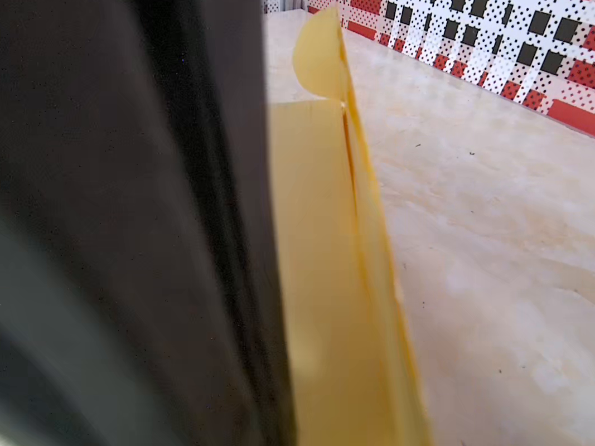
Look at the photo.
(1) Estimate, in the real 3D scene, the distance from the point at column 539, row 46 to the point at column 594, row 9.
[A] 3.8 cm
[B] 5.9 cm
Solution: [B]
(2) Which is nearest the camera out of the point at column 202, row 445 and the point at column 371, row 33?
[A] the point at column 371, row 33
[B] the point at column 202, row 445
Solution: [B]
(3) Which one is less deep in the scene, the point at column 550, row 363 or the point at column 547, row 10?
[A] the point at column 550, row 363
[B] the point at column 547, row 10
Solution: [A]
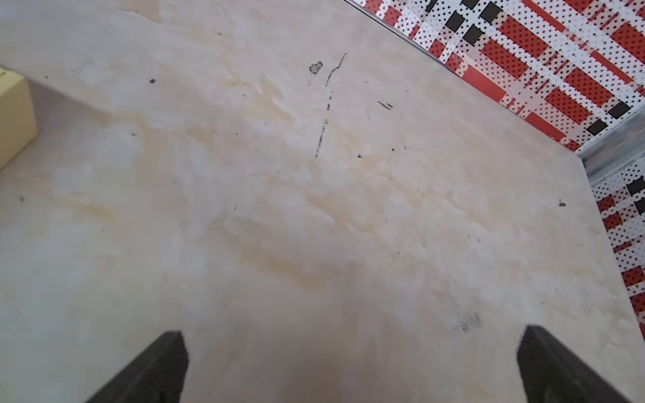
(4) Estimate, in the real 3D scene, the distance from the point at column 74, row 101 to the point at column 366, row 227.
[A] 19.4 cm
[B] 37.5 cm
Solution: [A]
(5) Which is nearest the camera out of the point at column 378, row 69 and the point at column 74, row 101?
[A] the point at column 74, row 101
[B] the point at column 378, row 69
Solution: [A]
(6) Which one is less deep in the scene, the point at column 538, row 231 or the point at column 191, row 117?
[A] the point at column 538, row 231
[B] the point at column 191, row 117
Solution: [B]
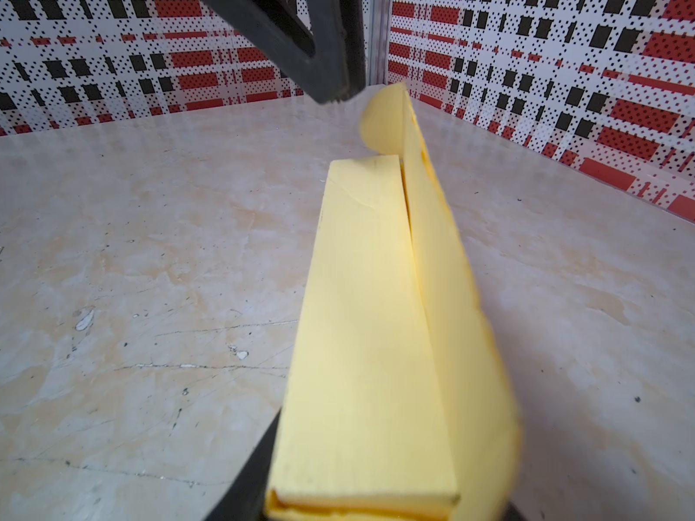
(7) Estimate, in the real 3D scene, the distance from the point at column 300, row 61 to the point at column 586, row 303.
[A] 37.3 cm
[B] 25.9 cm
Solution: [B]
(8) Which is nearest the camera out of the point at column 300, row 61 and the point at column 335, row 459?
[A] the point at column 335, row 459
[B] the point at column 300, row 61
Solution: [A]
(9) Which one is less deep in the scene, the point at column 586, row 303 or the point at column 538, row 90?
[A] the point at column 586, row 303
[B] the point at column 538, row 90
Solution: [A]
